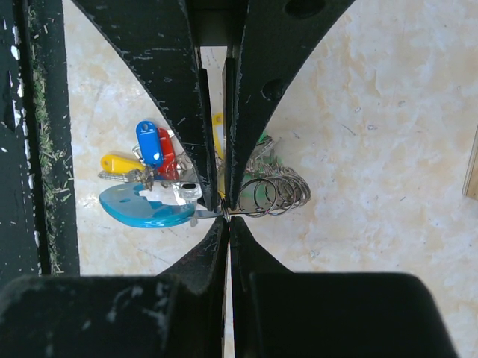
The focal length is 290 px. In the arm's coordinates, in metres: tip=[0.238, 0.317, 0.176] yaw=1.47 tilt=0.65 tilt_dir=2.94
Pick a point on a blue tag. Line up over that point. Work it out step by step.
Blue tag: at (146, 130)
Spot straight below the gripper: (221, 164)
Gap right in the image ≈ -0.074 m
Gap up in the image ≈ 0.035 m
Image right, in the arm's axes = (cos(yaw), sin(yaw)) = (cos(1.47), sin(1.47)) = (0.101, 0.995)
Image up, in the arm's axes = (-sin(yaw), cos(yaw)) = (-0.995, 0.101)
Move = gap right × image right + gap up × image up = -0.074 × (0.101, 0.995) + 0.035 × (-0.995, 0.101) = (-0.042, -0.070) m
New position = tip + move = (0.238, 0.317) + (-0.042, -0.070) = (0.196, 0.247) m
Distance to move = √((-0.042)² + (-0.070)²) = 0.082 m
Lined up already (within 0.02 m)? 0.082 ≥ 0.02, so no
